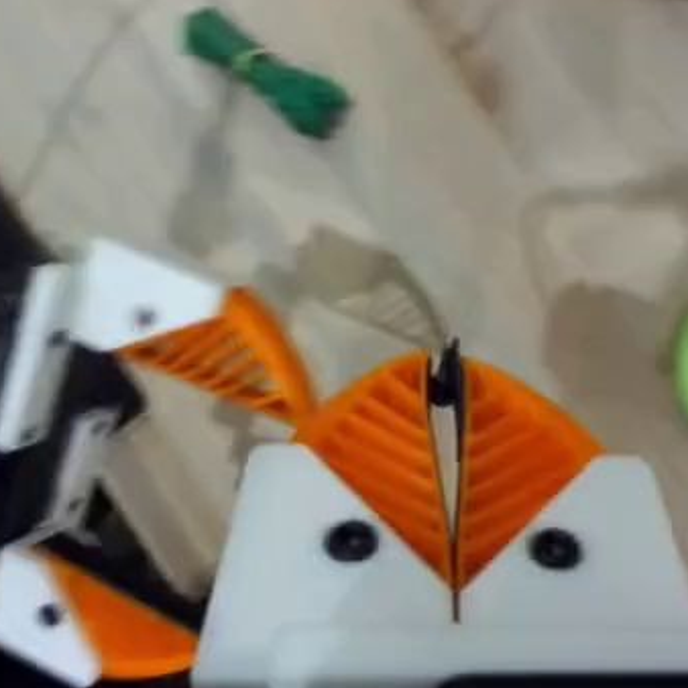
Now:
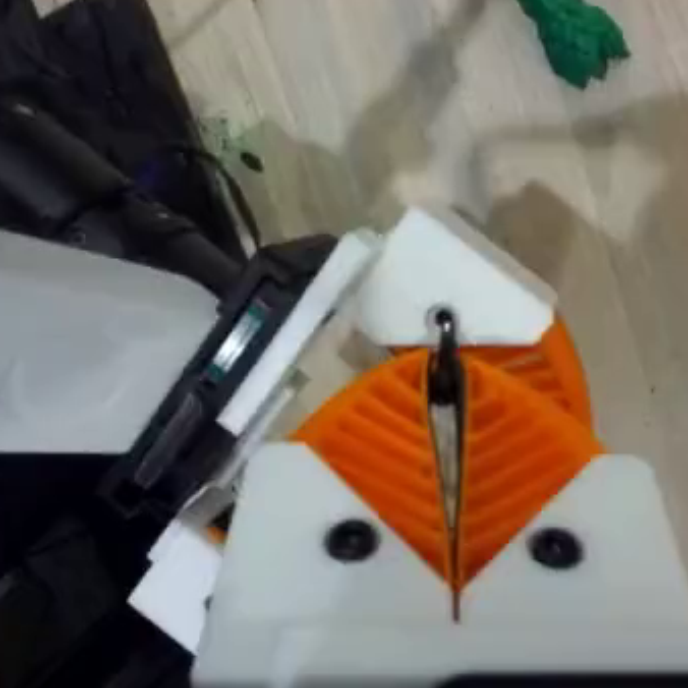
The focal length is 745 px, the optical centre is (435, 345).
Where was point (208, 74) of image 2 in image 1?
[50, 214]
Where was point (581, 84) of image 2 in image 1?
[323, 136]
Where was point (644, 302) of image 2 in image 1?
[433, 300]
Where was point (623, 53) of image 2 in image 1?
[347, 102]
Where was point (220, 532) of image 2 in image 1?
[36, 556]
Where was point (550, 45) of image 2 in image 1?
[289, 113]
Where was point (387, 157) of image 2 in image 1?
[202, 239]
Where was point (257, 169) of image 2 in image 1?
hidden
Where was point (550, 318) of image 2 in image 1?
[206, 293]
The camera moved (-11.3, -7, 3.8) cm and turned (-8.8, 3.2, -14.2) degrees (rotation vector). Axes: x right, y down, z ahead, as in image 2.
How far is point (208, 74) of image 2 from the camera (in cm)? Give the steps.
Match in image 1: (50, 214)
Lens distortion: small
Without the rotation = (50, 214) rotated by (8.8, -3.2, 14.2) degrees = (37, -19)
Disparity in x = 37 - 208 = -171 px
Pixels from centre = 37 - 435 = -398 px
Depth = (focal length × move right - pixels from centre × move ahead) / disparity = (745 × (-11.3) - (-398) × 3.8) / (-171) = (-8418.5 - (-1512.4)) / (-171) = -6906.1 / (-171) = 40.4 cm
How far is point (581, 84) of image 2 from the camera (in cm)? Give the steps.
Match in image 1: (323, 136)
Lens distortion: small
Without the rotation = (323, 136) rotated by (8.8, -3.2, 14.2) degrees = (346, -24)
Disparity in x = 346 - 581 = -235 px
Pixels from centre = 346 - 435 = -89 px
Depth = (focal length × move right - pixels from centre × move ahead) / disparity = (745 × (-11.3) - (-89) × 3.8) / (-235) = (-8418.5 - (-338.2)) / (-235) = -8080.3 / (-235) = 34.4 cm
